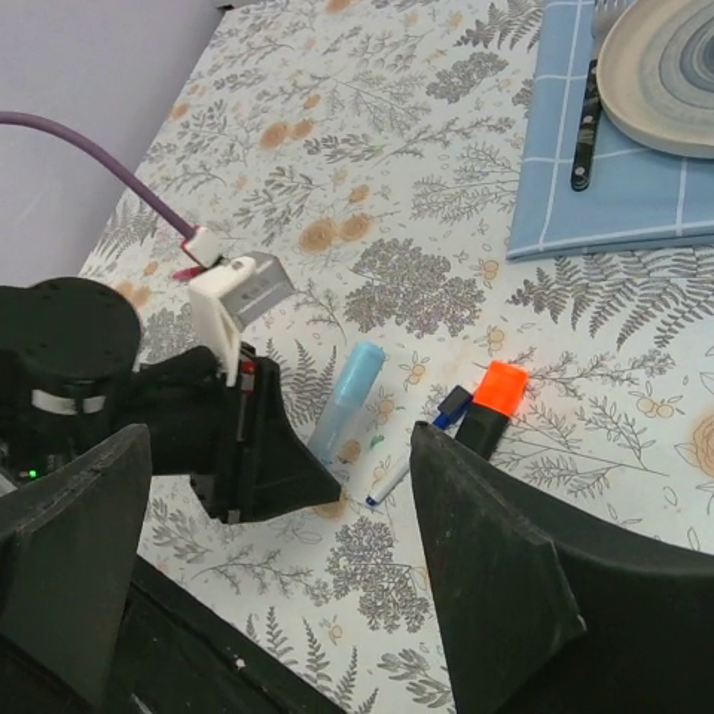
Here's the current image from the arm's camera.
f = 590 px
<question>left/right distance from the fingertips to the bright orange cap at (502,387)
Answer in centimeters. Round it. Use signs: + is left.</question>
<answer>-14</answer>
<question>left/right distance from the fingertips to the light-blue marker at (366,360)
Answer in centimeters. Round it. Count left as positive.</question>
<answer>-6</answer>
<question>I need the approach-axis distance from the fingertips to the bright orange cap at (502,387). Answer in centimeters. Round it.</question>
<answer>15</answer>
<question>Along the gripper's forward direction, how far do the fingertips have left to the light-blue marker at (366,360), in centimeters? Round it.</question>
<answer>20</answer>
